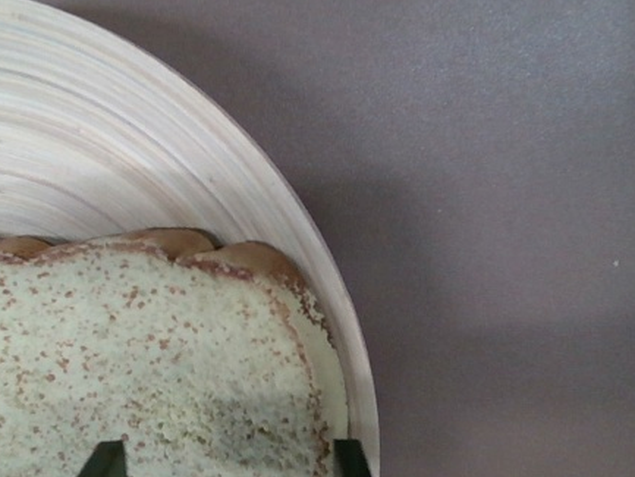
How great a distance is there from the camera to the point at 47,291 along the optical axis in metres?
0.177

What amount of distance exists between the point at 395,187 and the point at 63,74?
114 millimetres

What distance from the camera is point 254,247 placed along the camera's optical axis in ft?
0.550

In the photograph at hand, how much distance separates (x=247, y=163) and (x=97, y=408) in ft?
0.314

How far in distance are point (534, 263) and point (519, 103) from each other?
54 mm

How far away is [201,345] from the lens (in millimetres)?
167

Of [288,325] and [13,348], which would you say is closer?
[288,325]

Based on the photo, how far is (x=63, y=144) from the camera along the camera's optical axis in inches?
7.20

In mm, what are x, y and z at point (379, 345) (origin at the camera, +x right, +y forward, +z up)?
(22, 210, -39)

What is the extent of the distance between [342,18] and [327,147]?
0.043m

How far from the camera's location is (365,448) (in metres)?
0.169

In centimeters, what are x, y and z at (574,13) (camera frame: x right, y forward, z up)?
(8.1, 18.9, 7.1)

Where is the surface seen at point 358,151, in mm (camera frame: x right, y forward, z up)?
(14, 200, 30)

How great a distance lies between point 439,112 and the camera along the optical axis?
196 mm

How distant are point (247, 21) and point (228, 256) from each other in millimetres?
86

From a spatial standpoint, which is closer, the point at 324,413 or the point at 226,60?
the point at 324,413

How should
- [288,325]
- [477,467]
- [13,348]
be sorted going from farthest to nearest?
[477,467] → [13,348] → [288,325]

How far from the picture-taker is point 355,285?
0.207 m

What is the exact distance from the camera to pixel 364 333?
0.210 meters

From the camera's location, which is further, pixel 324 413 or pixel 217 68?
pixel 217 68

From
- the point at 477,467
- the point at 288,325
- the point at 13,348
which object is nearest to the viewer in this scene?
the point at 288,325

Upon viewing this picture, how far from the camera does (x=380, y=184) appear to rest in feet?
0.660

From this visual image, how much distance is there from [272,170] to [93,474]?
3.68 inches
